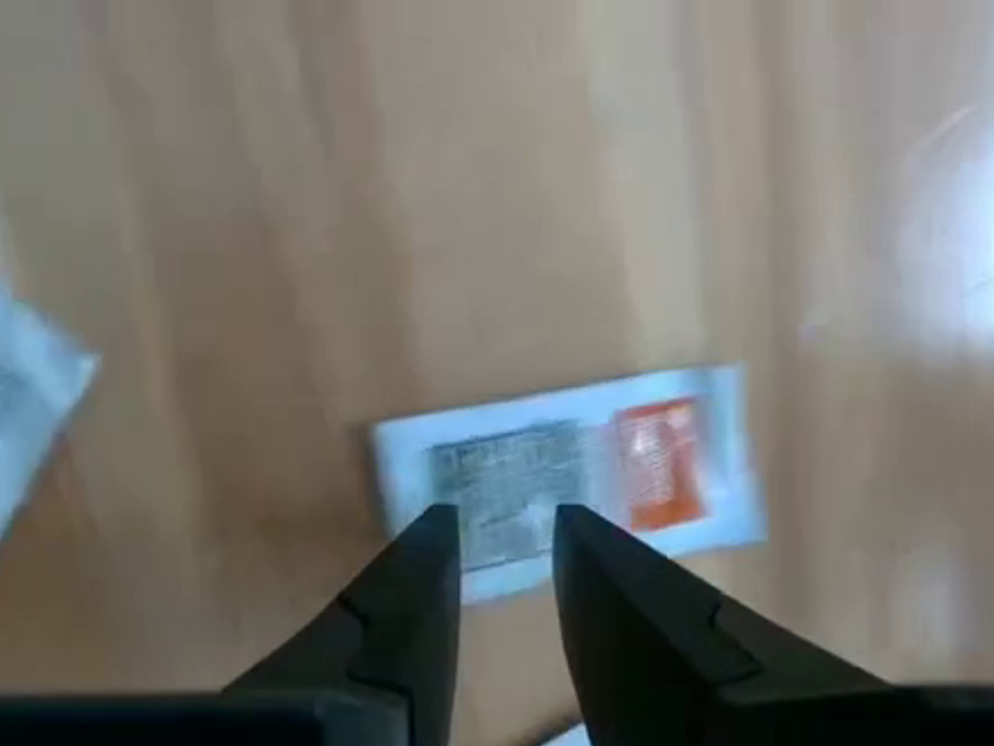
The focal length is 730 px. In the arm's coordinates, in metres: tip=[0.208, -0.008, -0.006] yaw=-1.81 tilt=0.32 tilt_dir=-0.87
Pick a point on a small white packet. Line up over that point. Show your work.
Small white packet: pixel (625, 447)
Going straight down, the gripper lands at: (503, 516)
Gap right in the picture ≈ 0.021 m
Gap up in the picture ≈ 0.010 m
Picture right, in the arm's axes = (cos(yaw), sin(yaw)) = (cos(-1.81), sin(-1.81)) = (-0.237, -0.972)
Picture up, in the arm's axes = (-sin(yaw), cos(yaw)) = (0.972, -0.237)
Move = gap right × picture right + gap up × picture up = 0.021 × (-0.237, -0.972) + 0.010 × (0.972, -0.237) = (0.005, -0.023) m
New position = tip + move = (0.208, -0.008) + (0.005, -0.023) = (0.213, -0.031) m
Distance to move = √(0.005² + (-0.023)²) = 0.024 m
Lined up before moving (within 0.02 m)? 0.024 ≥ 0.02, so no
